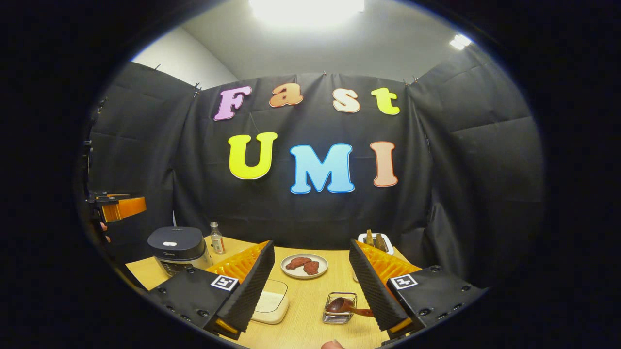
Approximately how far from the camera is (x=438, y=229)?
63.2 centimetres

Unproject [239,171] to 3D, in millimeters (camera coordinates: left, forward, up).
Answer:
(453, 913, 43)

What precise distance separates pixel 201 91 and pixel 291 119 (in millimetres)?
1143

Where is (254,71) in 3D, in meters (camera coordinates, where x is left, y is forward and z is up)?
(1.213, 2.437, 2.551)

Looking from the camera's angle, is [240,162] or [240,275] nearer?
[240,275]

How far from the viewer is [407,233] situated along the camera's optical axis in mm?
824

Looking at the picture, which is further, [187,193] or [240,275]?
[187,193]

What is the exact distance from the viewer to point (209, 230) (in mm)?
913

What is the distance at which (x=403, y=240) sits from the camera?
0.822 metres

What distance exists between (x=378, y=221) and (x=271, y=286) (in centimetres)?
74.4

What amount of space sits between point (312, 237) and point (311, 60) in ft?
9.997

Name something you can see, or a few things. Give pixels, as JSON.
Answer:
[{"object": "rice cooker", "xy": [178, 248]}]

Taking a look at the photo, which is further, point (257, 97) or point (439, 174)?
point (257, 97)

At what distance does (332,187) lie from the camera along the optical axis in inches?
35.72

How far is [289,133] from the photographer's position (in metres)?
0.962

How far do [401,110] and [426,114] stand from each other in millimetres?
210

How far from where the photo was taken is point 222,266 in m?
0.078

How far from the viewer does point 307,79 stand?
3.410 feet
